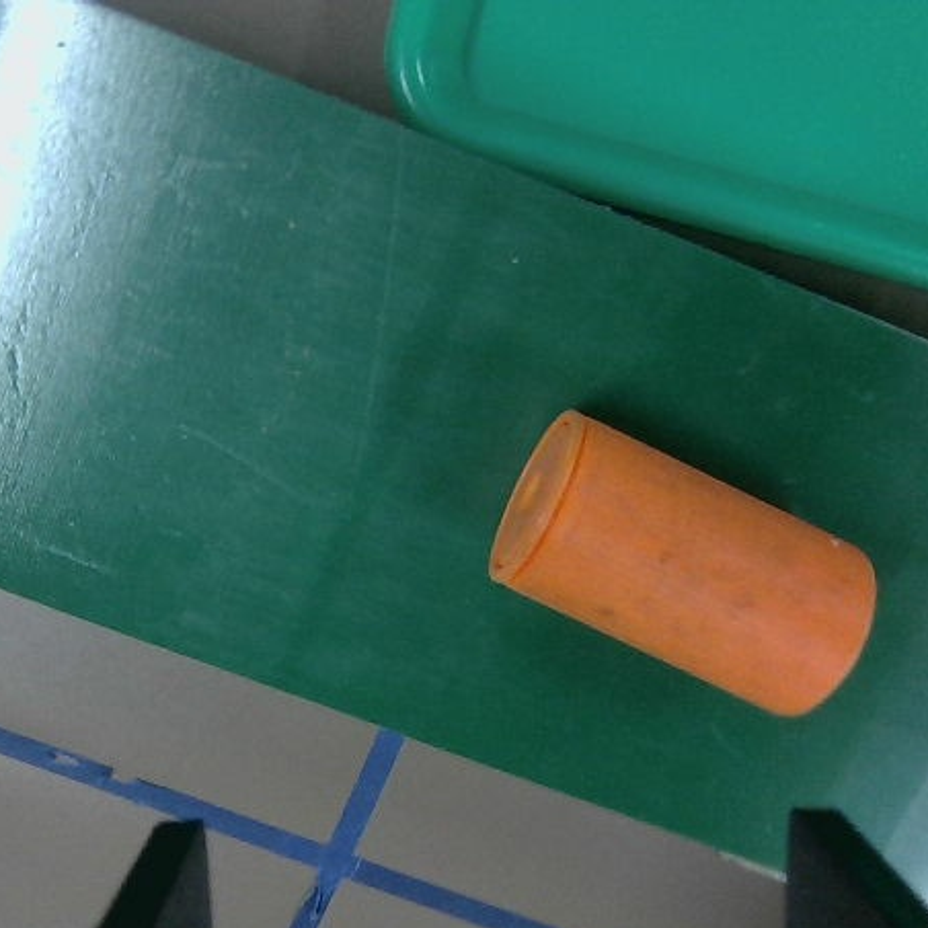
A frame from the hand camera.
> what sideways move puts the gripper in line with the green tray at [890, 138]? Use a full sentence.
The left/right gap between the gripper fingers and the green tray at [890, 138] measures 0.131 m right.
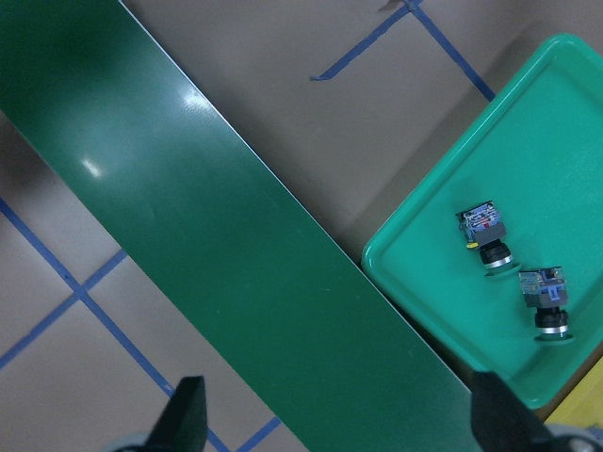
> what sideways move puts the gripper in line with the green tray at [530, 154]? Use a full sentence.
The left/right gap between the gripper fingers and the green tray at [530, 154] measures 0.234 m right.
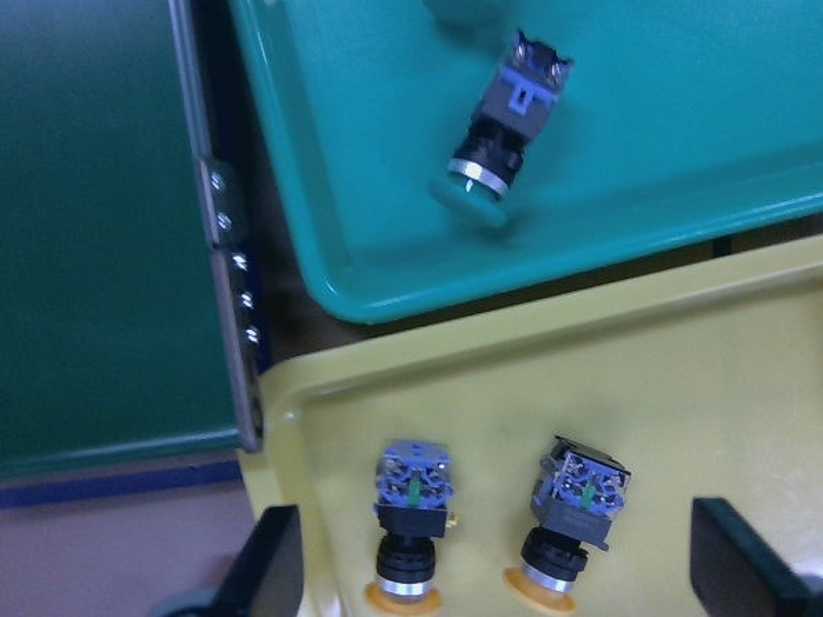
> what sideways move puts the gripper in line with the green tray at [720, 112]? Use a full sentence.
The left/right gap between the gripper fingers and the green tray at [720, 112] measures 0.119 m right.
